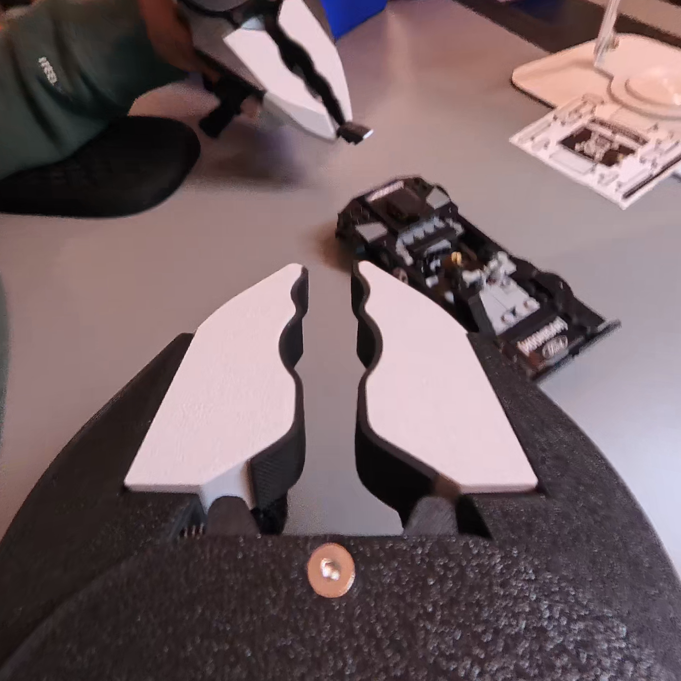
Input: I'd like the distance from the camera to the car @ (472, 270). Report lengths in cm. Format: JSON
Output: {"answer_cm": 22}
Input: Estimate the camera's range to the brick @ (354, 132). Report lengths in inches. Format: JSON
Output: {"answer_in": 10}
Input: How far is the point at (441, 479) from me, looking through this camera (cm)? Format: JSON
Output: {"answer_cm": 7}
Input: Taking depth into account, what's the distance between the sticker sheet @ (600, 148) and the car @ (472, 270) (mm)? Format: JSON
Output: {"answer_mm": 190}
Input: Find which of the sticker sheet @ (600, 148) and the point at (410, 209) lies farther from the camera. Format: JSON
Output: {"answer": "sticker sheet @ (600, 148)"}
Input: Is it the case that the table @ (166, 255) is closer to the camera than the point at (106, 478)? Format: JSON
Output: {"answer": false}
